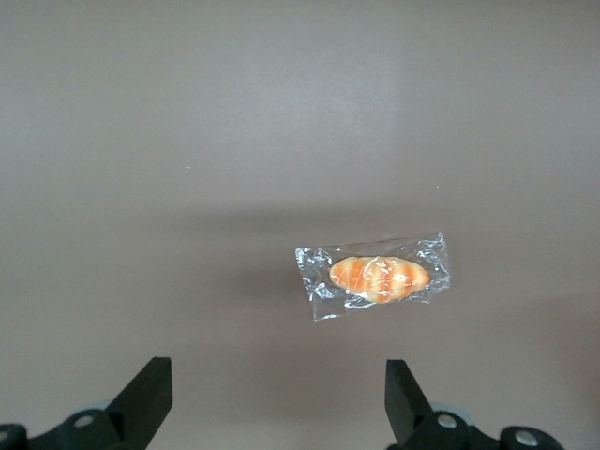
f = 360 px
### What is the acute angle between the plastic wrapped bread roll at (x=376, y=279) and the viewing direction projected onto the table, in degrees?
~88°.

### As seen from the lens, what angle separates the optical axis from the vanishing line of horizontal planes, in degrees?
~79°.

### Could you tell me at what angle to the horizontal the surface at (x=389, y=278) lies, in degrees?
~13°.

